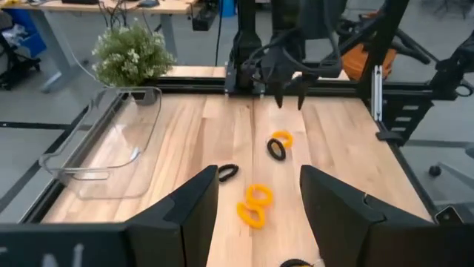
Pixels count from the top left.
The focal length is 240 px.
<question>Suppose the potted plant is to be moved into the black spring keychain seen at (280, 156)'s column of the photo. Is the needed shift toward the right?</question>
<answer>Yes.</answer>
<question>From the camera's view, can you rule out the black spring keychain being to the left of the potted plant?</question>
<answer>Yes.</answer>
